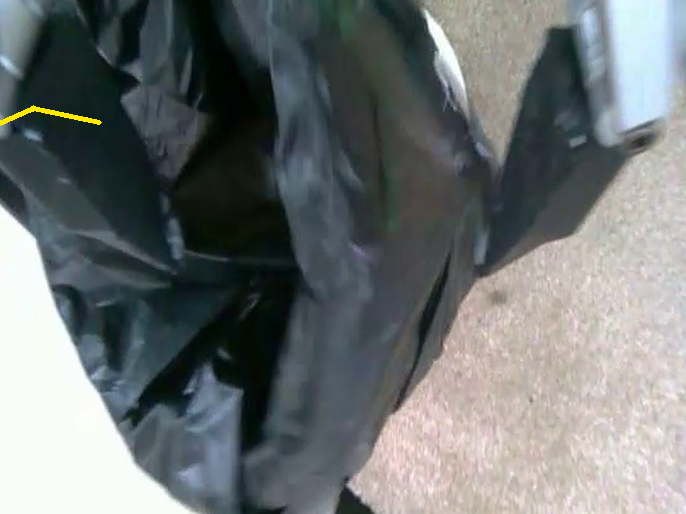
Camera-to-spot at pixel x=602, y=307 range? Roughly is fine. 37 cm
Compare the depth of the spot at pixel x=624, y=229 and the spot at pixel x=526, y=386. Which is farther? the spot at pixel x=526, y=386
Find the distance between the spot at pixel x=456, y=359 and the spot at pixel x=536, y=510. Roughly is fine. 16 cm
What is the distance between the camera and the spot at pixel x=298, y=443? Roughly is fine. 17 cm
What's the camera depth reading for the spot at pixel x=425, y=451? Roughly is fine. 51 cm
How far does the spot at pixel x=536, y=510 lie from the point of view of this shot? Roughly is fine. 45 cm
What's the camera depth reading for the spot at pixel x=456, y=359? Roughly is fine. 46 cm
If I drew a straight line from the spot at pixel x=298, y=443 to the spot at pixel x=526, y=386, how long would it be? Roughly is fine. 34 cm
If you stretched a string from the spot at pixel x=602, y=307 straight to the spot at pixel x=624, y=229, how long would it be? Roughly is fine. 6 cm
